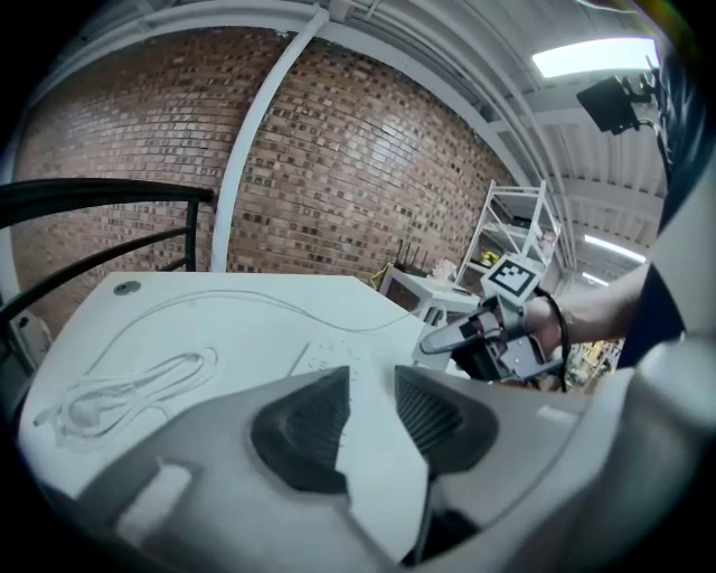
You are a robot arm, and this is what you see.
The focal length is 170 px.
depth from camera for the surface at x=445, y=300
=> 949 mm.
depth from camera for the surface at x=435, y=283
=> 1172 mm.
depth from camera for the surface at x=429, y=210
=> 1313 mm.
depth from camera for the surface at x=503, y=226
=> 1290 mm.
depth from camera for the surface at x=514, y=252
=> 1680 mm.
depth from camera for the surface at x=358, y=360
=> 260 mm.
